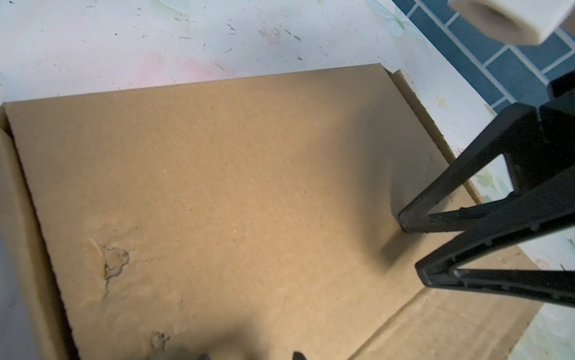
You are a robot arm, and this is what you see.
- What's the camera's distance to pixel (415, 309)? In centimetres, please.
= 15.9
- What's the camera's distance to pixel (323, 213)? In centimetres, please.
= 15.6
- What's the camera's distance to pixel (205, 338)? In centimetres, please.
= 9.6
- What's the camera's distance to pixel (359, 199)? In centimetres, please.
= 17.6
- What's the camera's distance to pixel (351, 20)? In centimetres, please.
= 40.9
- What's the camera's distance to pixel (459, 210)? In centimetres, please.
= 17.5
